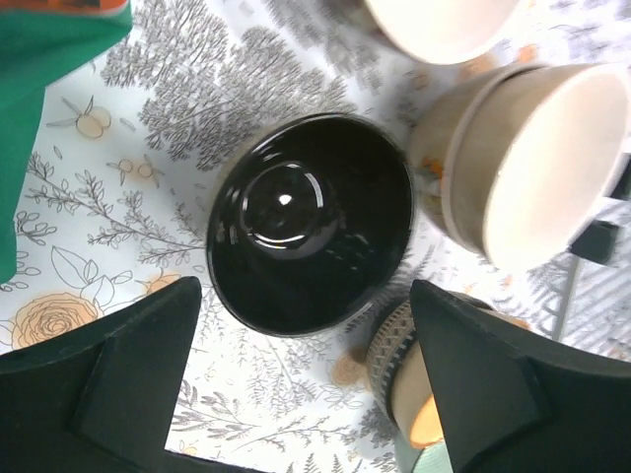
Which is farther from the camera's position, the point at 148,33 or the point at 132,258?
the point at 132,258

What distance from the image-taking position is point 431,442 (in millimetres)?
274

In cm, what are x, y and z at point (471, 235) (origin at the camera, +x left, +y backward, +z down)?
(-8.8, -20.8, -0.3)

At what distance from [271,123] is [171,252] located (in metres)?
0.09

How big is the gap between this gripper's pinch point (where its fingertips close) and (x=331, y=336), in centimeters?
15.9

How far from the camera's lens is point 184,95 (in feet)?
0.61

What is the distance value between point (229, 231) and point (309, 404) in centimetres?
18.7

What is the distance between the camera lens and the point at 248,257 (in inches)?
8.20

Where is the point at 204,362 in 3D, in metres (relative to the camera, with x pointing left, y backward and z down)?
(0.067, -0.249, 0.079)

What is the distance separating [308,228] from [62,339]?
154mm

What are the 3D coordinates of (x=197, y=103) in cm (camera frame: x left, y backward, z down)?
(5.5, -19.1, -6.8)

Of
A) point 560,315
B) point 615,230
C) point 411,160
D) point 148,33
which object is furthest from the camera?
point 560,315

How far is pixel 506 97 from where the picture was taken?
0.625 ft

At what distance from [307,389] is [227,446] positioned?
0.237 ft

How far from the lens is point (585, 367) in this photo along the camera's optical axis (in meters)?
0.07

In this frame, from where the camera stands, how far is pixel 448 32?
0.20 meters

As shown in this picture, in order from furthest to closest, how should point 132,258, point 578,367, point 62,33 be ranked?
point 132,258 → point 62,33 → point 578,367

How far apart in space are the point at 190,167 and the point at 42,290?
9.4cm

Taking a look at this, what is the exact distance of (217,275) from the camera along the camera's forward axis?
0.532ft

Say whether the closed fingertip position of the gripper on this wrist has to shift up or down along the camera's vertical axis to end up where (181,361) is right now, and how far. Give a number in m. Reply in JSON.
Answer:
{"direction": "down", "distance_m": 0.022}

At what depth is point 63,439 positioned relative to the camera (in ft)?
0.22

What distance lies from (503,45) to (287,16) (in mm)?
171

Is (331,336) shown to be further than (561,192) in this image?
Yes

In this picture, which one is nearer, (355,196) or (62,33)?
(62,33)

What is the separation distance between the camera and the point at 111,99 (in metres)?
0.17

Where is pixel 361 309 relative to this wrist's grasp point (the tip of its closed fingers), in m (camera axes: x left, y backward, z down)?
(-0.031, -0.065, 0.021)

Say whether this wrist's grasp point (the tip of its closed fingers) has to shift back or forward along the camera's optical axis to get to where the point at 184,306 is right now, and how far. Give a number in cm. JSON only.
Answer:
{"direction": "back", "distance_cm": 1.8}
